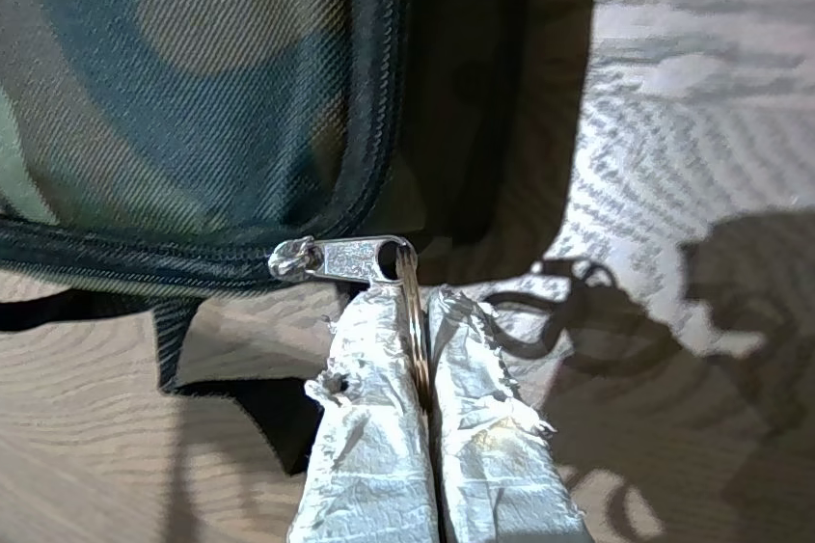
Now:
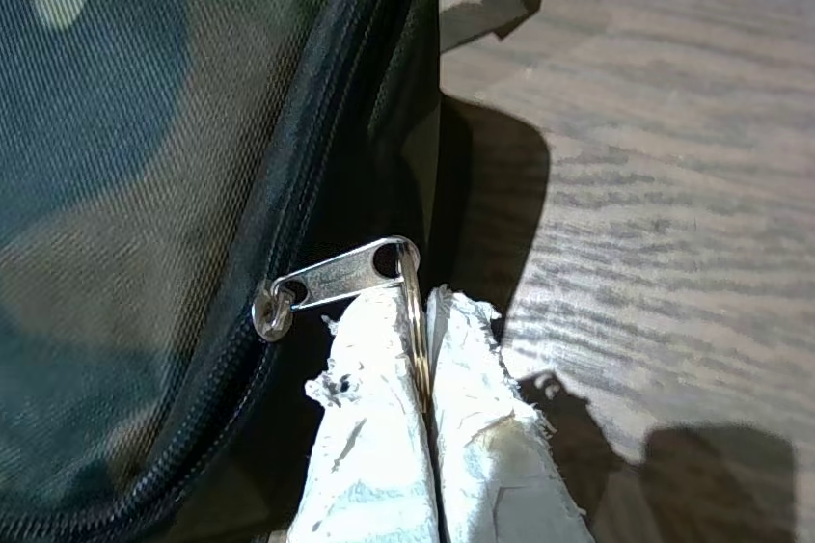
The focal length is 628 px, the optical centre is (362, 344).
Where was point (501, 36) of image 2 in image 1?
out of view
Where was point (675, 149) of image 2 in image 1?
out of view
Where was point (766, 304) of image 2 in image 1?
out of view
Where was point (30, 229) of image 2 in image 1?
out of view
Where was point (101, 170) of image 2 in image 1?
out of view
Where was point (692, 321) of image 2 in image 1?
out of view
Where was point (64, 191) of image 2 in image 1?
out of view
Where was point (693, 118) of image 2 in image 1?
out of view
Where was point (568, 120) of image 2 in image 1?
out of view
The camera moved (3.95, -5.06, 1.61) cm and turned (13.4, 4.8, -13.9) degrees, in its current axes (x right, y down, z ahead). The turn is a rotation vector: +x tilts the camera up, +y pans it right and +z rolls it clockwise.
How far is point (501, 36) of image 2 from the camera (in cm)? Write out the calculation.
Match in image 1: out of view, so can't triangulate
Estimated depth ≈ 29.5 cm
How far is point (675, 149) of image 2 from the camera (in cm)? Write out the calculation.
Match in image 1: out of view, so can't triangulate
Estimated depth ≈ 26.6 cm
